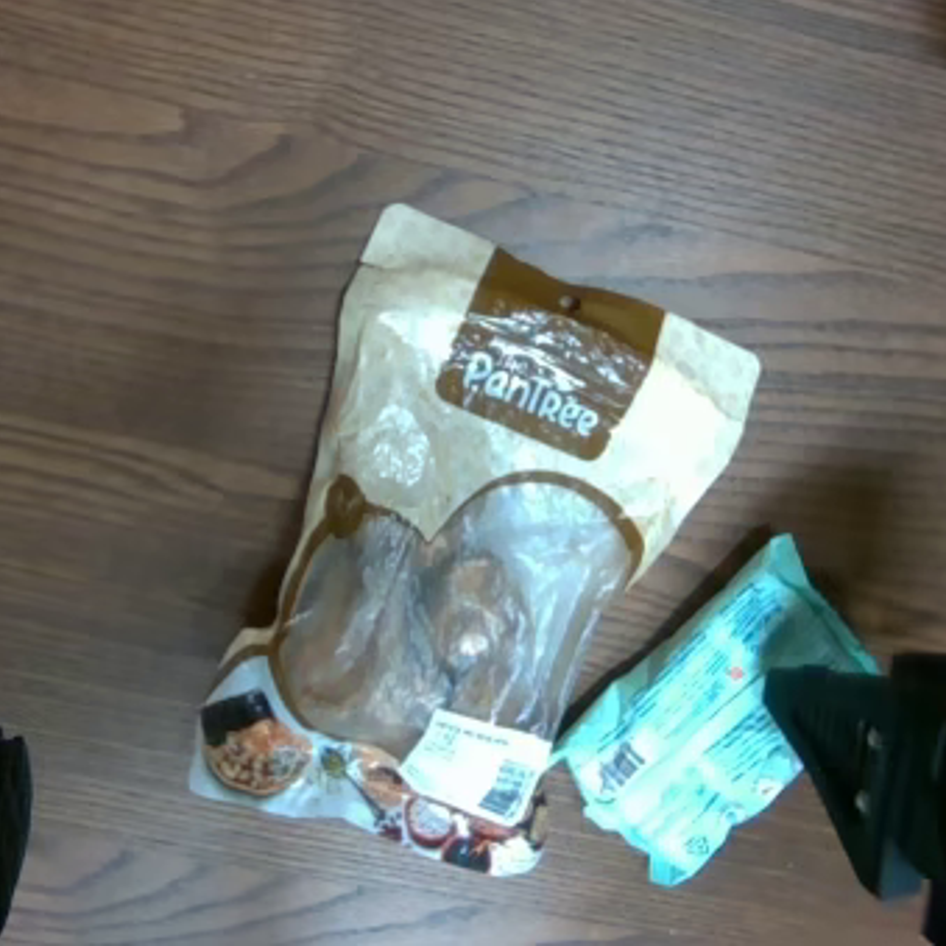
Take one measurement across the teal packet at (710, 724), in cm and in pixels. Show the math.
Physical size ≈ 12.3 cm
Opposite edges: (601, 827), (833, 609)
Size in pixels = √((833 − 601)² + (827 − 609)²) = 318 px
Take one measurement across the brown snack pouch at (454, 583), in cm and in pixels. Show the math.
Physical size ≈ 21.4 cm
Opposite edges: (357, 824), (574, 289)
Size in pixels = √((574 − 357)² + (824 − 289)²) = 577 px
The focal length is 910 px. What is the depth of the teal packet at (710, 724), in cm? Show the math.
Distance = focal length × physical size ÷ size in pixels = 910 × 12.3 ÷ 318 = 35.2 cm
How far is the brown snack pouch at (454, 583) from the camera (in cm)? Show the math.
Distance = focal length × physical size ÷ size in pixels = 910 × 21.4 ÷ 577 = 33.8 cm
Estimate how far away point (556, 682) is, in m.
0.336
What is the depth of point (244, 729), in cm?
32.5
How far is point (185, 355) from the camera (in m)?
0.340
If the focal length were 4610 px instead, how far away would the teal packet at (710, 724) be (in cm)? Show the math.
Distance = focal length × physical size ÷ size in pixels = 4610 × 12.3 ÷ 318 = 178.3 cm
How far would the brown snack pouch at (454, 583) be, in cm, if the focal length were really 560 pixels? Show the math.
Distance = focal length × physical size ÷ size in pixels = 560 × 21.4 ÷ 577 = 20.8 cm
